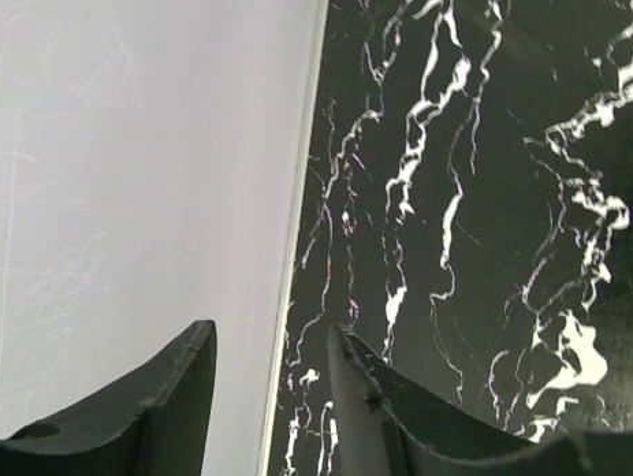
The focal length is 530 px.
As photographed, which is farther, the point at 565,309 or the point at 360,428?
the point at 565,309

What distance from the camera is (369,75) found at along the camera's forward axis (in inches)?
16.87

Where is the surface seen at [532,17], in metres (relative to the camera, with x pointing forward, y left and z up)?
(0.338, -0.130, 0.133)

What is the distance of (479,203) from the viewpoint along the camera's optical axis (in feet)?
1.134

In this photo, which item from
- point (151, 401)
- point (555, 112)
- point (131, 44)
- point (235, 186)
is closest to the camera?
point (151, 401)

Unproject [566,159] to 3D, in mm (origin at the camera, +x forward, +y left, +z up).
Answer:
(311, -140, 44)

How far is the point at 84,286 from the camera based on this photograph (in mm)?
399

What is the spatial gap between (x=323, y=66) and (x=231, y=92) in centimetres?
8.4

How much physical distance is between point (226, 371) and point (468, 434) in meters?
0.442

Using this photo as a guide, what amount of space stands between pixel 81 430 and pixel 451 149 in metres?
0.332

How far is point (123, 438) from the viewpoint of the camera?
0.065 m

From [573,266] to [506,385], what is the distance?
0.257ft

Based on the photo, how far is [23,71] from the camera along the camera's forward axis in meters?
0.361

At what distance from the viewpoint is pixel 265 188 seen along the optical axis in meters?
0.506

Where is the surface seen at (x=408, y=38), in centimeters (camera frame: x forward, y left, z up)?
(40.5, -6.7, 14.6)

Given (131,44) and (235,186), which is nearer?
(131,44)

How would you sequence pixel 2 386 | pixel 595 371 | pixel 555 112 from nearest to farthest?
1. pixel 595 371
2. pixel 555 112
3. pixel 2 386

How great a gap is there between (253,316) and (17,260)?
21.6 cm

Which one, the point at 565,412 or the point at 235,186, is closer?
the point at 565,412

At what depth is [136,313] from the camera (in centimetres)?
43.0

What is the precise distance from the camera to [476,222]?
0.345 m

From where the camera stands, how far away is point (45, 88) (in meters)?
0.371

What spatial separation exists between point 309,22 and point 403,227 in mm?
233
